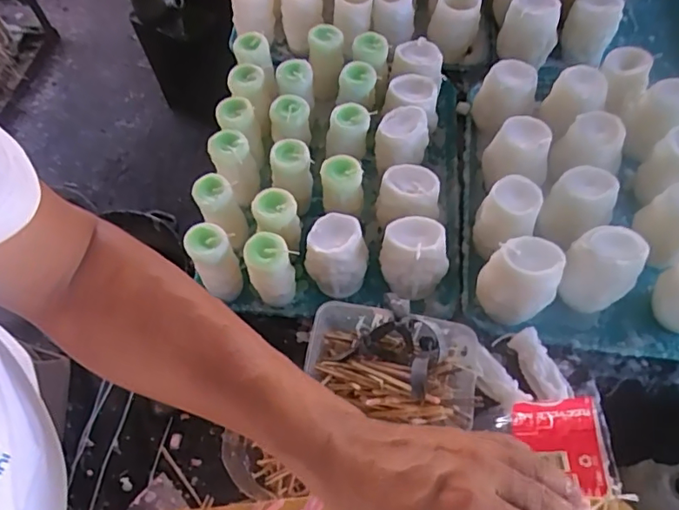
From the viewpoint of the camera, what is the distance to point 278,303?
0.701m

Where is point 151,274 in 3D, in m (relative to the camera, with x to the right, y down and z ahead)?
(-0.129, 0.013, 0.369)

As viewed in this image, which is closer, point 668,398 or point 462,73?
point 668,398

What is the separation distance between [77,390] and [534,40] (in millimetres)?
799

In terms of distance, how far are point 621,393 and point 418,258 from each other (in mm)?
324

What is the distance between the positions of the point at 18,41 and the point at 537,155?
2.166 m

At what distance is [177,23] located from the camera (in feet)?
5.041

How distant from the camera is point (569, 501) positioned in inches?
12.51

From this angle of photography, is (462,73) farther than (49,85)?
No

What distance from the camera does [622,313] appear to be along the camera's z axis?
674 mm

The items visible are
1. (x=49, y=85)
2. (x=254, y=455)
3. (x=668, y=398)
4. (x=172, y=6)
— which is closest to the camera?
(x=254, y=455)

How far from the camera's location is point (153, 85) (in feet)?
6.414

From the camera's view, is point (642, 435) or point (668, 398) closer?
point (668, 398)

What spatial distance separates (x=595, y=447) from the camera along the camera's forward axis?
1.513 ft

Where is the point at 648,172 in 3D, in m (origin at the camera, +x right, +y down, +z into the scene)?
(0.406, -0.108, 0.714)

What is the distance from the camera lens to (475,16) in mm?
836

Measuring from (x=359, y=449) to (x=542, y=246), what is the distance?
1.222 feet

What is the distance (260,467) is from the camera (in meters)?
0.562

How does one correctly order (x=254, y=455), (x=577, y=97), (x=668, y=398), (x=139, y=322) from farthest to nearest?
(x=577, y=97), (x=668, y=398), (x=254, y=455), (x=139, y=322)

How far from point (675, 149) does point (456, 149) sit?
0.291m

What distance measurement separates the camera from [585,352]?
655mm

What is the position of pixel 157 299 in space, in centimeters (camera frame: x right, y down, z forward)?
(-12.0, 3.0, 35.6)

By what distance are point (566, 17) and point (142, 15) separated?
131.1cm
